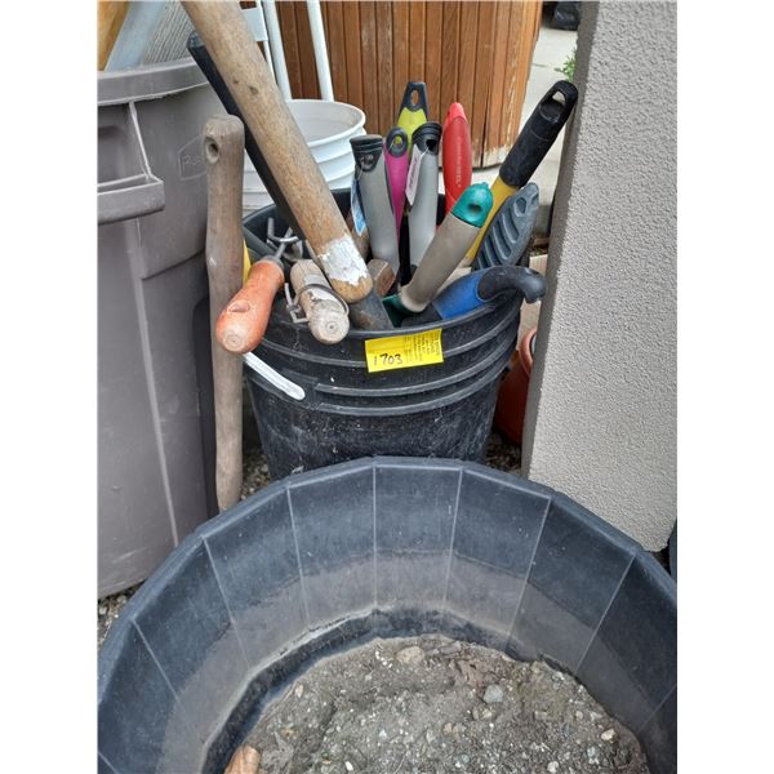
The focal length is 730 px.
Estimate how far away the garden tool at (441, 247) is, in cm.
84.2
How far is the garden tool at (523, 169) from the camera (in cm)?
93.1
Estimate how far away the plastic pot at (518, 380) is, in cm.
138.3
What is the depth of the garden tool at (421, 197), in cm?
97.4
